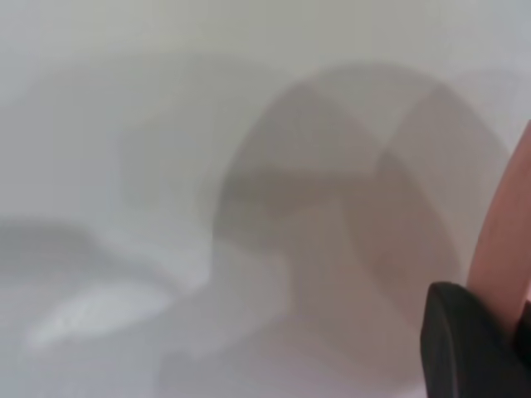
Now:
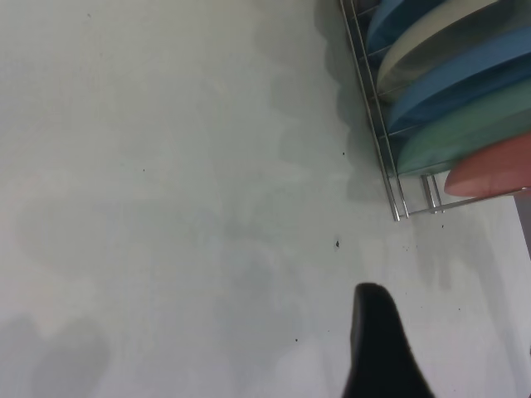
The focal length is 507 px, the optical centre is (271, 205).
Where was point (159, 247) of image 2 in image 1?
[447, 163]
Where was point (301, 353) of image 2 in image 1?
out of view
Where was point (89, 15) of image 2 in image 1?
out of view
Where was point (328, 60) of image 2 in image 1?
out of view
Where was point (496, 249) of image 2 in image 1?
out of view
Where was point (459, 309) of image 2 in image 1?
out of view
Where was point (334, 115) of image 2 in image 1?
out of view
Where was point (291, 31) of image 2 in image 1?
out of view
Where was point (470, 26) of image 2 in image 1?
out of view
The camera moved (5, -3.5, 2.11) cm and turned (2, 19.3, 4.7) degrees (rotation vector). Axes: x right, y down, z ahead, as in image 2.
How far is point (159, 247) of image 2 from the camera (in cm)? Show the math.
In image 1: (447, 163)
Lens distortion: small
Corrected for the turn = (447, 163) rotated by (-2, -19.3, -4.7) degrees = (267, 176)
Disparity in x = 267 - 159 = 108 px
Pixels from centre = 267 - 271 = -4 px
Depth = (focal length * move right - pixels from centre * move ahead) / disparity = (507 * 5 - (-4) * 2.11) / 108 = (2535 - (-8.44)) / 108 = 2543.44 / 108 = 23.6 cm
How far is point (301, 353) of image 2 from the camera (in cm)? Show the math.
In image 1: out of view, so can't triangulate
Estimated depth: about 30.5 cm
